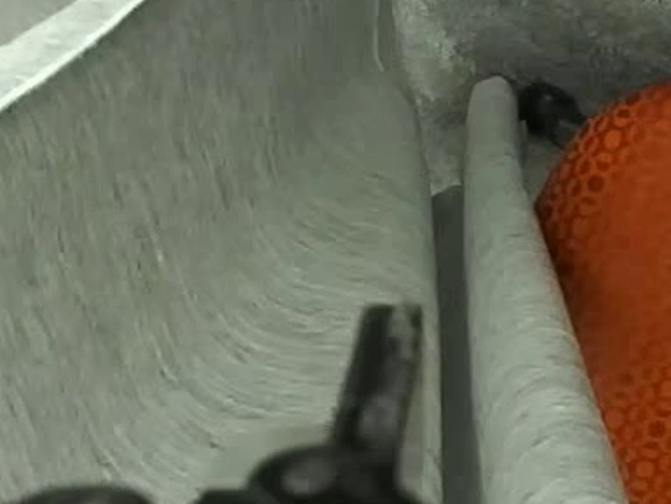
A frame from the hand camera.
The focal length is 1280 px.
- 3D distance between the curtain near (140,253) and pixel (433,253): 0.39 meters
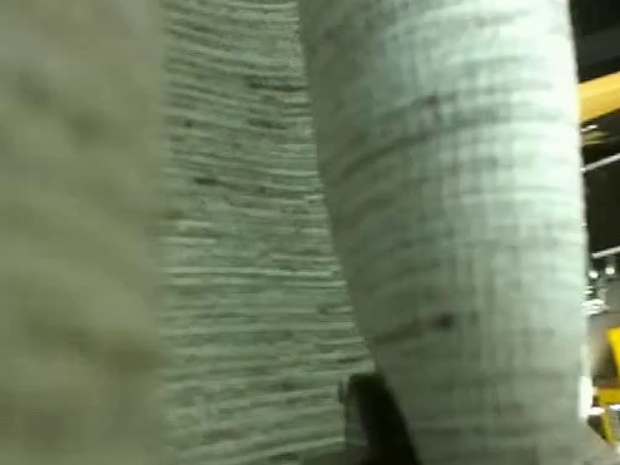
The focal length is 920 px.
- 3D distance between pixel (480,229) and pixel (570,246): 0.01 meters
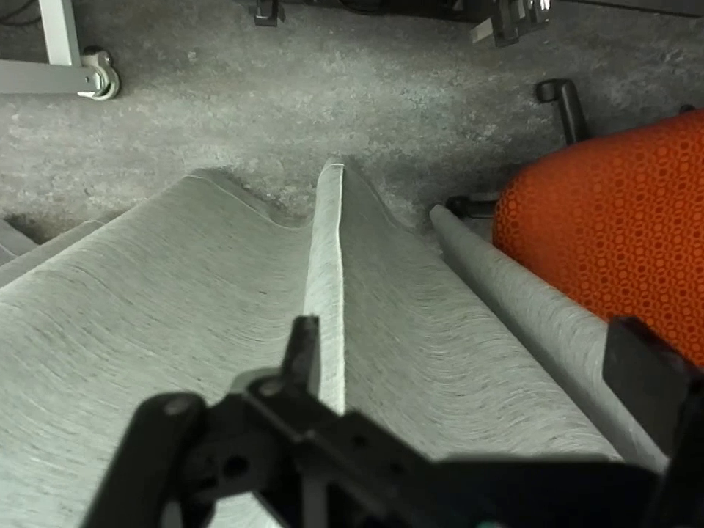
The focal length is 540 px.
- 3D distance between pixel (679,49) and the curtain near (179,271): 1.29 meters
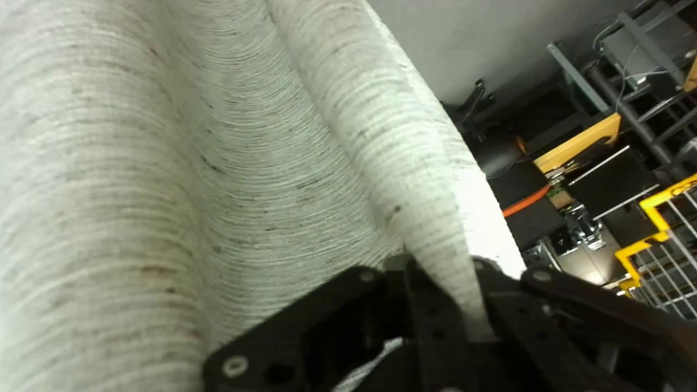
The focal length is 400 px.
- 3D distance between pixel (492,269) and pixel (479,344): 0.04 meters
